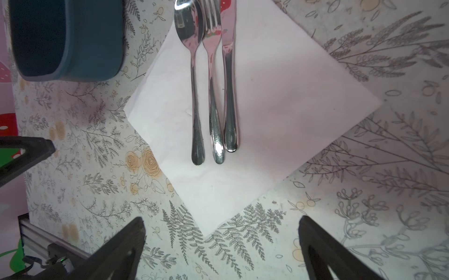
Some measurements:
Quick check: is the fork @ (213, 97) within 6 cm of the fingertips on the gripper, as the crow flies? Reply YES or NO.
NO
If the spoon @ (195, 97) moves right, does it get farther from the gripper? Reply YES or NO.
NO
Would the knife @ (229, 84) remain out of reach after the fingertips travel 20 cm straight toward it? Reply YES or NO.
NO
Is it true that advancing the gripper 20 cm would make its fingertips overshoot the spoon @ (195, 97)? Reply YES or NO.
YES
